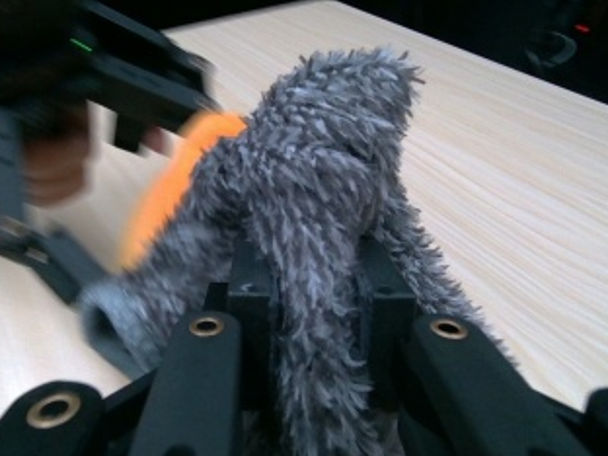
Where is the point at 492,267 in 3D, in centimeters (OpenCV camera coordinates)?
(12.0, 2.6, 28.7)

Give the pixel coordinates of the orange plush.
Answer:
[170,197]

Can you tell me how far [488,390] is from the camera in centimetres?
5.8

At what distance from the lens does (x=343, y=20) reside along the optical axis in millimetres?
622

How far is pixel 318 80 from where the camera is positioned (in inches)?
3.51

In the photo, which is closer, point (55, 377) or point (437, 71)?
point (55, 377)

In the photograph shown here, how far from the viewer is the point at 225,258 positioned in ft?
0.298

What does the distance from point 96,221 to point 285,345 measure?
0.254 metres

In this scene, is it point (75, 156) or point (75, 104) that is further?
point (75, 156)

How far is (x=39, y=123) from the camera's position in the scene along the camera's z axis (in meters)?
0.156

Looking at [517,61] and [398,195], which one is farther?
[517,61]

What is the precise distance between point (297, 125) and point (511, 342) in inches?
8.50

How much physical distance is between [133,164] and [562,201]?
338mm

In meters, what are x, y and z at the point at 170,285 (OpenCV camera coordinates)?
(-0.029, 0.013, 0.090)

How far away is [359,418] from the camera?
74 millimetres

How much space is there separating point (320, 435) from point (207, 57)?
19.82 inches

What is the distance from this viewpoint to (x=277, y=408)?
0.075 metres

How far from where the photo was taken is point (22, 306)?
0.229 meters

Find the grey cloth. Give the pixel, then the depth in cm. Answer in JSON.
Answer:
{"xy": [326, 180], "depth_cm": 8.2}
